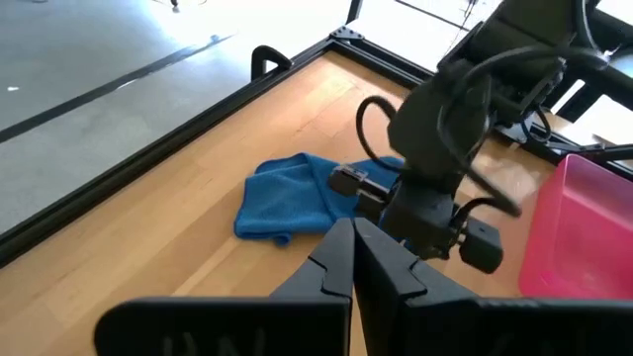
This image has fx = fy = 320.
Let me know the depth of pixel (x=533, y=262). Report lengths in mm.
399 millimetres.

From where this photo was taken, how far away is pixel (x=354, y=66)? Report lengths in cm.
Somewhere near 67.9 centimetres.

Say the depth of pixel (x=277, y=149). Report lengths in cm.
I'd estimate 48.5 centimetres.

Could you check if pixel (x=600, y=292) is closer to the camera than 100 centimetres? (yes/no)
Yes.

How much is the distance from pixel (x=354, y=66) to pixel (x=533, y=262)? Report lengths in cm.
It's about 48.6 centimetres.

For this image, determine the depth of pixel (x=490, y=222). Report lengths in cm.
Approximately 47.1 centimetres.

